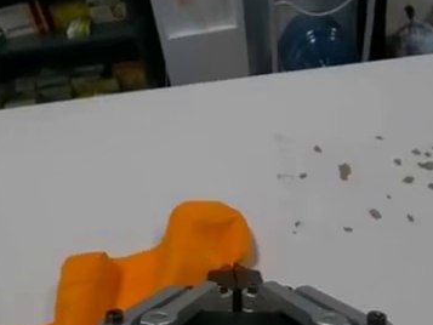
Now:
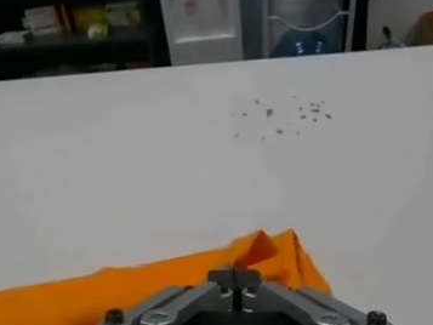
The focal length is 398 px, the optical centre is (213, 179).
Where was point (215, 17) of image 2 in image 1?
[213, 5]
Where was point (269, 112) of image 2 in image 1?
[347, 171]
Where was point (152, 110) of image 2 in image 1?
[144, 173]
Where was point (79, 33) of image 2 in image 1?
[58, 32]
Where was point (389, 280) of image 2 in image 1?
out of view
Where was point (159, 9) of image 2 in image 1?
[148, 0]
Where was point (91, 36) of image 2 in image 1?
[72, 36]
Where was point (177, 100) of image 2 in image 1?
[184, 149]
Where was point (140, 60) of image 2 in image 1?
[129, 59]
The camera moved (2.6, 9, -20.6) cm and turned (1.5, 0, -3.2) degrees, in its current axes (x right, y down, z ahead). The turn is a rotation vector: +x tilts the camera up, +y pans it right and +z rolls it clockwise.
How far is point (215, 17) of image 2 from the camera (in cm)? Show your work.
Same point in image 1: (213, 5)
Lens distortion: small
With the camera's turn undone = (213, 5) rotated by (-1.5, 0, 3.2) degrees = (222, 18)
Shift in x = 222 - 215 = 7 px, too small to triangulate
Depth by eye ≈ 154.3 cm
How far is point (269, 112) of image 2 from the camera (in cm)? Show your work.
Same point in image 1: (347, 171)
Lens distortion: small
With the camera's turn undone = (347, 171) rotated by (-1.5, 0, 3.2) degrees = (347, 189)
Shift in x = 347 - 269 = 78 px
Pixels from centre = 347 - 213 = 134 px
Depth = (focal length · move right - pixels from centre · move ahead) / shift = (398 · 2.6 - 134 · (-20.6)) / 78 = (1034.8 - (-2760.4)) / 78 = 3795.2 / 78 = 48.7 cm
